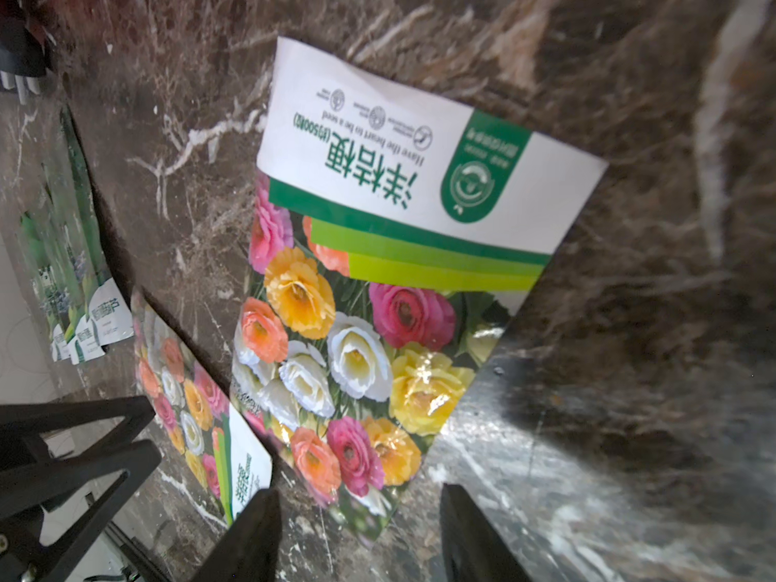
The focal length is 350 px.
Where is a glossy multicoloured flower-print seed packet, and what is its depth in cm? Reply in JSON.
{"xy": [417, 209], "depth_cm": 10.9}
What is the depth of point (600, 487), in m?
0.10
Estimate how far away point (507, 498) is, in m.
0.12
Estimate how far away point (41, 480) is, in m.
0.15
